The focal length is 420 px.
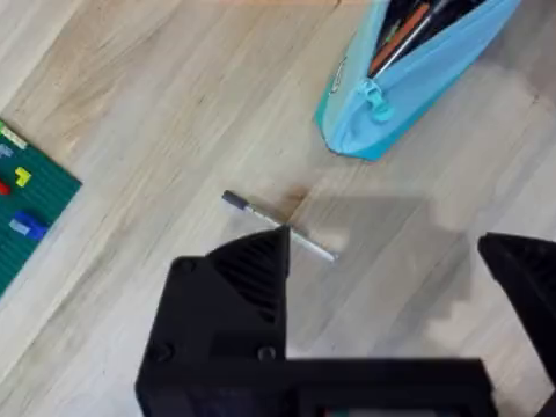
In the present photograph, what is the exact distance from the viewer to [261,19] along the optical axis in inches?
17.21

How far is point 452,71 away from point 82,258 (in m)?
0.397

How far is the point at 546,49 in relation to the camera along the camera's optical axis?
0.401 m

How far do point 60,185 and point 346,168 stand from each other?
0.295 meters

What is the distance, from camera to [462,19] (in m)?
0.318

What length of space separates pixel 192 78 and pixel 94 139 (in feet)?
0.399

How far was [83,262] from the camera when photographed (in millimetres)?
437

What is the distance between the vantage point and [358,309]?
40.0 centimetres

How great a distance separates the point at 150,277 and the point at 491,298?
12.99 inches

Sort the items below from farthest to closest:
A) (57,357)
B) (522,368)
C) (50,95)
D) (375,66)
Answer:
(50,95) → (57,357) → (522,368) → (375,66)

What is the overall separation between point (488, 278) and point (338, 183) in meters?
0.165

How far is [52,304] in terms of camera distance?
43.7cm

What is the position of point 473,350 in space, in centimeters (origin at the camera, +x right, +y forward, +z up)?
(18.1, 38.5, -13.1)

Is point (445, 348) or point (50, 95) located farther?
point (50, 95)

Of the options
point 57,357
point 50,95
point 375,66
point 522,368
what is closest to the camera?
point 375,66

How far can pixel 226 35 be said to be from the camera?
1.444ft

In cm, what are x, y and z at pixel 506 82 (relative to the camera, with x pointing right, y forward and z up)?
(22.1, 40.2, 12.1)

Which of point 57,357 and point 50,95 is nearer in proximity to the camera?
point 57,357

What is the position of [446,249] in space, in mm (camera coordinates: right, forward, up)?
(160, 395, -39)

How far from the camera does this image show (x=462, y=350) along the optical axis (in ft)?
1.265

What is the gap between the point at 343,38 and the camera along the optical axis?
1.393 ft

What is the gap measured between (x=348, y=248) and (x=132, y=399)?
0.845 ft

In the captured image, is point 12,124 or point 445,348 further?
point 12,124
